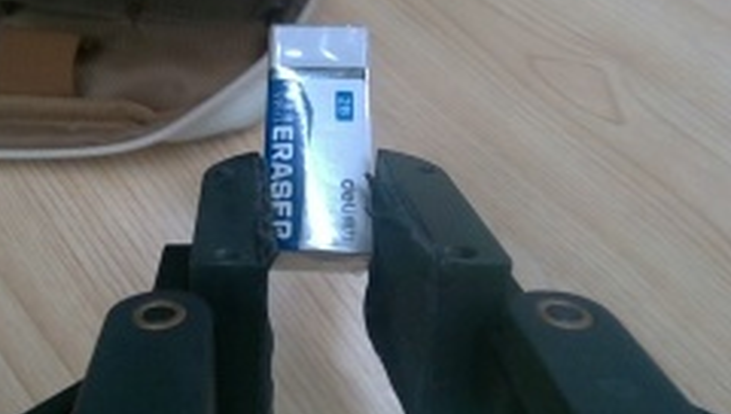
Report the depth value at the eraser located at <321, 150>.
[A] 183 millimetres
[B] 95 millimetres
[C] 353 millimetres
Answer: [B] 95 millimetres
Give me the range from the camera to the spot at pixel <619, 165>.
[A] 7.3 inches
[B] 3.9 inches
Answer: [A] 7.3 inches
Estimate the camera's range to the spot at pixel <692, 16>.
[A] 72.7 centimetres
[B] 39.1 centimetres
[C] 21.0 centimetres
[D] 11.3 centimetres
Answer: [C] 21.0 centimetres
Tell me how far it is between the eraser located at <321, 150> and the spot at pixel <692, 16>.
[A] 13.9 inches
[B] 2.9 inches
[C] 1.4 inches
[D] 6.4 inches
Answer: [D] 6.4 inches
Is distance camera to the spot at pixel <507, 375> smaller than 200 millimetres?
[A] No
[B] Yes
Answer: [B] Yes
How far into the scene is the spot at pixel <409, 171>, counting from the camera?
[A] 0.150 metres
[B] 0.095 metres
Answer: [B] 0.095 metres
